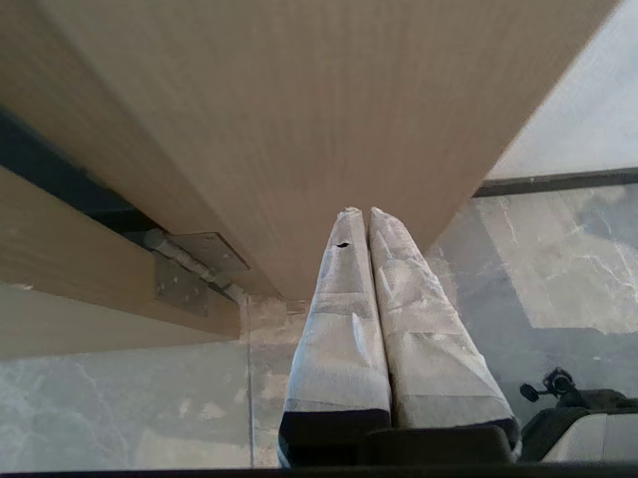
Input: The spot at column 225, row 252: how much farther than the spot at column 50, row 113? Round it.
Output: 9 inches
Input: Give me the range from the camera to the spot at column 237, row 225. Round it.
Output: 13 inches
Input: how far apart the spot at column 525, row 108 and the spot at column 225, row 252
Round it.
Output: 12 inches
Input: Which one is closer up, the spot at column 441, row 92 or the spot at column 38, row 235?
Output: the spot at column 441, row 92
